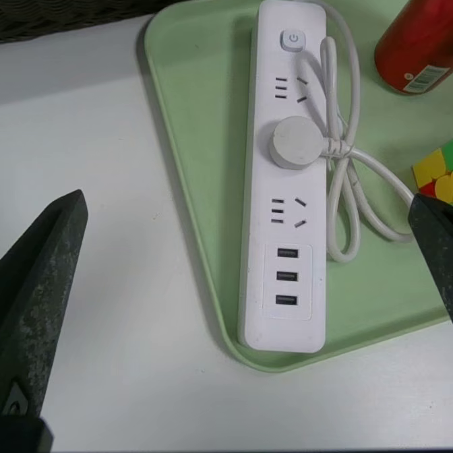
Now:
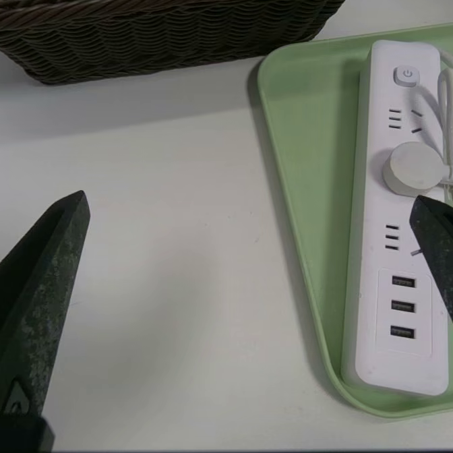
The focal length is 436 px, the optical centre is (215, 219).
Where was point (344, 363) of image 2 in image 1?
[238, 329]
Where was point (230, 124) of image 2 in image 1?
[120, 94]
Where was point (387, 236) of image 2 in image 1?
[273, 210]
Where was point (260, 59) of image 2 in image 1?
[148, 18]
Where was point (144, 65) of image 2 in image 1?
[20, 32]
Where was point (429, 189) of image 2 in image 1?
[310, 163]
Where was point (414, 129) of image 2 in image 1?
[299, 99]
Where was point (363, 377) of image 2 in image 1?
[251, 344]
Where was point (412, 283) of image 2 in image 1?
[296, 254]
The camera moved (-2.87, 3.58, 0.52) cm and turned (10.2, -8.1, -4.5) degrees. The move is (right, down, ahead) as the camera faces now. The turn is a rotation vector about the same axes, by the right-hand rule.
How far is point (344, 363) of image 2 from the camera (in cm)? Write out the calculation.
In image 1: (238, 329)
Lens distortion: small
Corrected for the turn = (238, 329) rotated by (-10.2, 8.1, 4.5) degrees = (292, 423)
Parallax in y = 423 − 363 = 60 px
Pixels from centre = 423 − 219 = 204 px
Depth = (focal length × move down − pixels from centre × move ahead) / parallax = (436 × 3.58 − 204 × 0.52) / 60 = (1560.88 − 106.08) / 60 = 1454.8 / 60 = 24.2 cm
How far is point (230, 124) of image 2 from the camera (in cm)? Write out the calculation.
In image 1: (120, 94)
Lens distortion: small
Corrected for the turn = (120, 94) rotated by (-10.2, 8.1, 4.5) degrees = (192, 172)
Parallax in y = 172 − 124 = 48 px
Pixels from centre = 172 − 219 = -47 px
Depth = (focal length × move down − pixels from centre × move ahead) / parallax = (436 × 3.58 − (-47) × 0.52) / 48 = (1560.88 − (-24.44)) / 48 = 1585.32 / 48 = 33.0 cm
